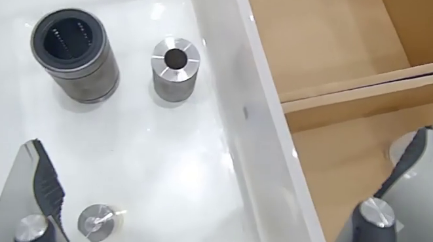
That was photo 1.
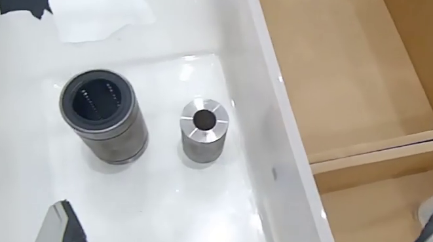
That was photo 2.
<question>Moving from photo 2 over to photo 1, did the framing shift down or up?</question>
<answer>down</answer>
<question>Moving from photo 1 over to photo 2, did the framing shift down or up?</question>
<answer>up</answer>
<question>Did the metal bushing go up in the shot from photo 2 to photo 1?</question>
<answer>yes</answer>
